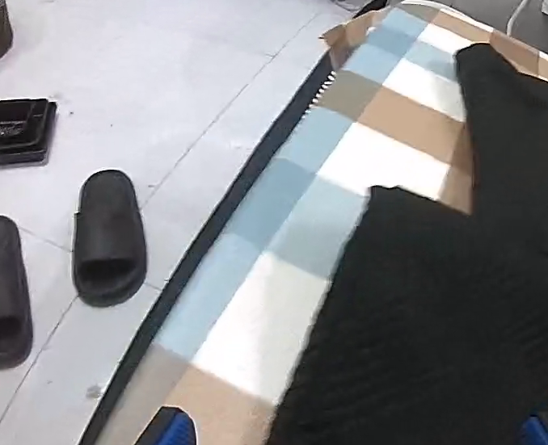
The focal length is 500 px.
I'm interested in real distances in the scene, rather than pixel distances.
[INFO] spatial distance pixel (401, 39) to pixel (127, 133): 80.5 cm
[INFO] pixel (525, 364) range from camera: 17.7 cm
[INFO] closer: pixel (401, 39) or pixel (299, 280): Pixel (299, 280)
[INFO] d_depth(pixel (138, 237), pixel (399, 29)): 39.1 cm
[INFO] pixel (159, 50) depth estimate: 141.7 cm
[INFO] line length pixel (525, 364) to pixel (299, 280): 11.1 cm
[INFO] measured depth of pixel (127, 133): 112.8 cm
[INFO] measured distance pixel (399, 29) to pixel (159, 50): 108.8 cm
